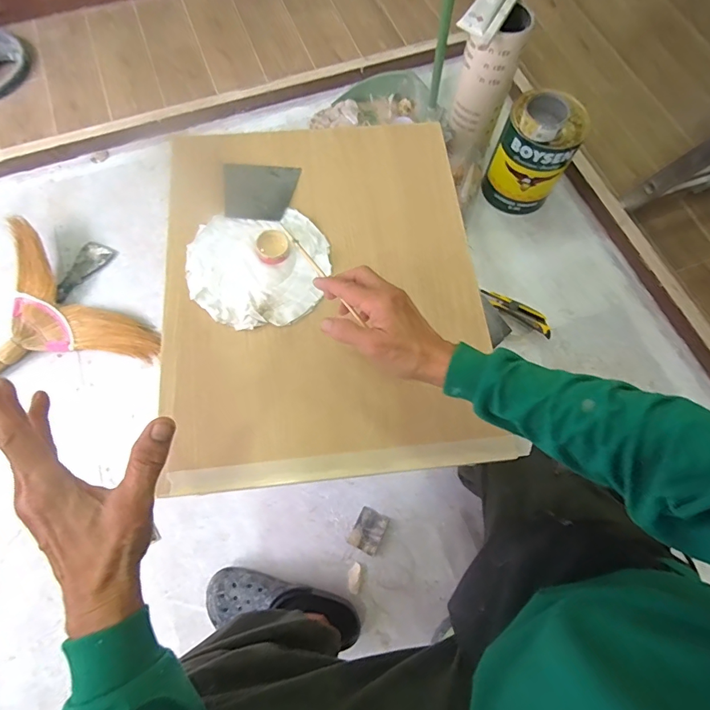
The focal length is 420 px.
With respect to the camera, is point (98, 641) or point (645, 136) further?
point (645, 136)

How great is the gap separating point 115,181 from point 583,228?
116.0 centimetres

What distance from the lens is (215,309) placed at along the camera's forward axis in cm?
51.9

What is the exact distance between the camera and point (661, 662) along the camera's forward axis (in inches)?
11.08

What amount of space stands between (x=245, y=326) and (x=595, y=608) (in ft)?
1.460

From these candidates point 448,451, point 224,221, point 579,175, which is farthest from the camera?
point 579,175

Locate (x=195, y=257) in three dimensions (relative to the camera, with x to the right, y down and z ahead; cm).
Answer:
(-20.7, -12.6, 54.4)

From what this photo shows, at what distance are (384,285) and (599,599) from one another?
1.114 ft

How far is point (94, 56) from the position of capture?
1.686m

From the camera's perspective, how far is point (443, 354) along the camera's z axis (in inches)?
15.52

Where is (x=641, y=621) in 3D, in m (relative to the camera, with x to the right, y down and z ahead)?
(0.225, 0.210, 0.331)

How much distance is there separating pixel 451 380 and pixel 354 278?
14.2 centimetres

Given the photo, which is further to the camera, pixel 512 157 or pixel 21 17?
pixel 21 17

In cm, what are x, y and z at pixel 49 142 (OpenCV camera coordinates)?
(-76.5, -53.1, 105.2)

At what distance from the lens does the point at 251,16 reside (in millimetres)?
1797

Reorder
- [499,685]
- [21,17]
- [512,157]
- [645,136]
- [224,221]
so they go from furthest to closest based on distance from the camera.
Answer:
1. [21,17]
2. [645,136]
3. [512,157]
4. [224,221]
5. [499,685]

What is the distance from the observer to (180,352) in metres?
0.506

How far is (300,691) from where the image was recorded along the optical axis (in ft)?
1.188

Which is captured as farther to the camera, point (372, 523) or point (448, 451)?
point (372, 523)

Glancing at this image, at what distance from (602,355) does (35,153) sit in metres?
1.426

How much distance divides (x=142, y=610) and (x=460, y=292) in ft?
1.493

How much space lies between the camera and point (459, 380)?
0.399 meters

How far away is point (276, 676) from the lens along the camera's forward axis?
0.398 m
